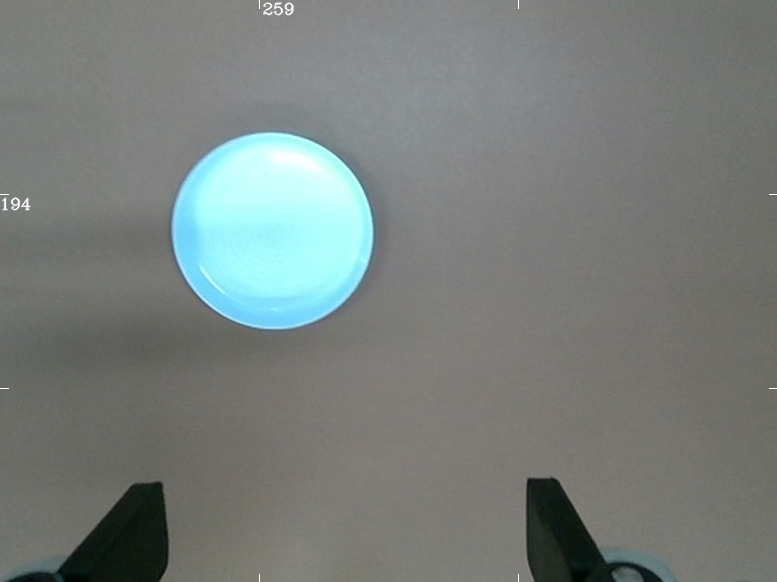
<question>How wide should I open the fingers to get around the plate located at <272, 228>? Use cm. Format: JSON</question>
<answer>{"estimate_cm": 18.9}</answer>
